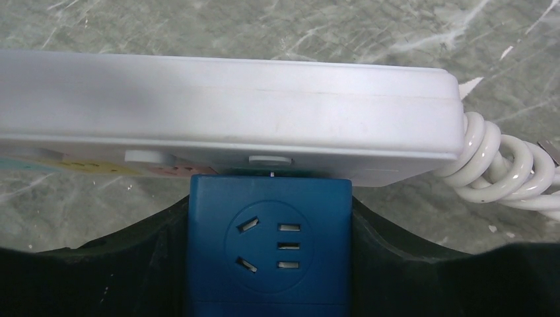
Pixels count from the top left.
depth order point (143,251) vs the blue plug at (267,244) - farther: blue plug at (267,244)
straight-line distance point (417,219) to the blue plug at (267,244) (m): 0.128
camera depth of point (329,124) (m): 0.086
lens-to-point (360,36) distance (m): 0.204
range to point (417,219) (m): 0.185
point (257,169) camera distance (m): 0.109
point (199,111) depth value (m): 0.086
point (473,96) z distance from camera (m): 0.190
